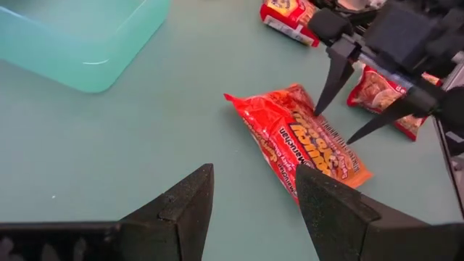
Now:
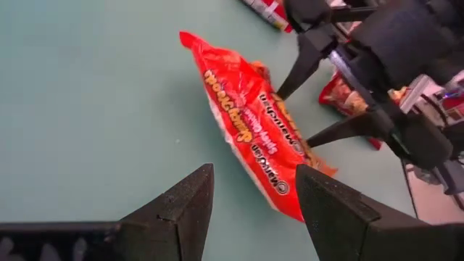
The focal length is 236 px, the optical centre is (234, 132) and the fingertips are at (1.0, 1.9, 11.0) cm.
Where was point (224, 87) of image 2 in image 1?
[253, 127]
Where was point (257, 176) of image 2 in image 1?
[285, 184]
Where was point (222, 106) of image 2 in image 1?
[256, 137]
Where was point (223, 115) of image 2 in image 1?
[259, 142]
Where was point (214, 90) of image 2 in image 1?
[249, 128]
